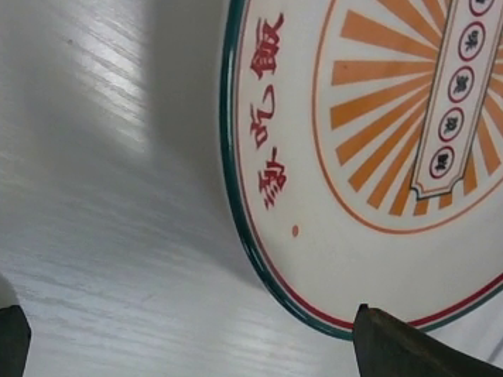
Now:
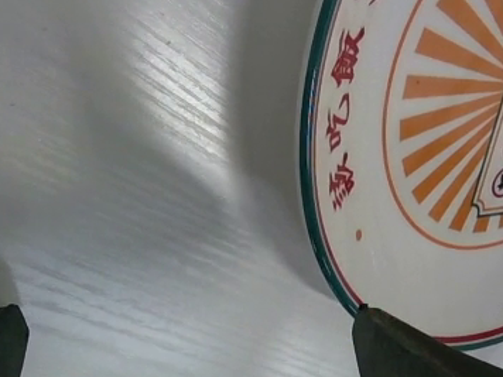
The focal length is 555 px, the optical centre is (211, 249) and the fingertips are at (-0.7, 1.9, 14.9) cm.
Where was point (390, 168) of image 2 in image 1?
[324, 159]
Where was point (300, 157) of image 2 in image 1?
[223, 158]
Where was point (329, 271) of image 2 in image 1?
[264, 271]
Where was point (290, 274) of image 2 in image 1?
[230, 276]
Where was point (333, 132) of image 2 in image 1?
[259, 127]
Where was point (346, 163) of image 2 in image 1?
[276, 158]
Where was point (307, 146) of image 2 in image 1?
[229, 146]
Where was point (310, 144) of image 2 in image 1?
[232, 144]
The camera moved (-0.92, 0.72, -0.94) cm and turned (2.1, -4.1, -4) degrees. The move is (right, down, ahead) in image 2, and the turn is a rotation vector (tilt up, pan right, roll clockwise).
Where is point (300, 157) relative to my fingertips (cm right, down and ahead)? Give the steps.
In image 1: (223, 158)
Lens distortion: small
Corrected for the turn = (223, 158) rotated by (-2.1, 4.1, 4) degrees = (268, 181)
Parallax in x = 268 − 300 = -32 px
Pixels from centre = 268 − 211 = 57 px
Depth = (focal length × move right − pixels from centre × move ahead) ÷ parallax = (555 × (-0.92) − 57 × (-0.94)) ÷ (-32) = (-510.6 − (-53.58)) ÷ (-32) = -457.02 ÷ (-32) = 14.3 cm
Right of the camera = (x − centre x) × depth ÷ focal length = (300 − 211) × 14.3 ÷ 555 = 2.3 cm
Down from the camera = (y − centre y) × depth ÷ focal length = (157 − 249) × 14.3 ÷ 555 = -2.4 cm
From the fingertips = (right, down, depth) − fingertips = (2.3, -2.4, 14.3) − (-0.7, 1.9, 14.9) = (3.0, -4.3, -0.6) cm
Between the fingers? no
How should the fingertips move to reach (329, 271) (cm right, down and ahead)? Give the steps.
In image 1: (264, 271)
Lens distortion: small
Corrected for the turn = (264, 271) rotated by (-2.1, 4.1, 4) degrees = (302, 297)
Parallax in x = 302 − 329 = -27 px
Pixels from centre = 302 − 211 = 91 px
Depth = (focal length × move right − pixels from centre × move ahead) ÷ parallax = (555 × (-0.92) − 91 × (-0.94)) ÷ (-27) = (-510.6 − (-85.54)) ÷ (-27) = -425.06 ÷ (-27) = 15.7 cm
Right of the camera = (x − centre x) × depth ÷ focal length = (329 − 211) × 15.7 ÷ 555 = 3.3 cm
Down from the camera = (y − centre y) × depth ÷ focal length = (271 − 249) × 15.7 ÷ 555 = 0.6 cm
From the fingertips = (right, down, depth) − fingertips = (3.3, 0.6, 15.7) − (-0.7, 1.9, 14.9) = (4.0, -1.3, 0.8) cm
Between the fingers? maybe
